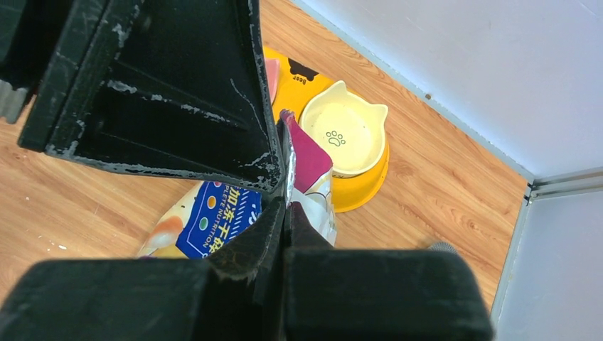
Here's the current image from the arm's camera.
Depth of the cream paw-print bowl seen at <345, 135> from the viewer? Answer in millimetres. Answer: 458 millimetres
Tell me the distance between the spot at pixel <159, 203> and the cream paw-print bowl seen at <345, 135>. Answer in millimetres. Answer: 274 millimetres
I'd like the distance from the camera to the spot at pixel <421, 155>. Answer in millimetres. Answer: 528 millimetres
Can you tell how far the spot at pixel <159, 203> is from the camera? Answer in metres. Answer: 0.391 metres
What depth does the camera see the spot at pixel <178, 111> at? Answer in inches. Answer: 3.7 inches
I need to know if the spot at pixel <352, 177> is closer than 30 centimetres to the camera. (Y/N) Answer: N
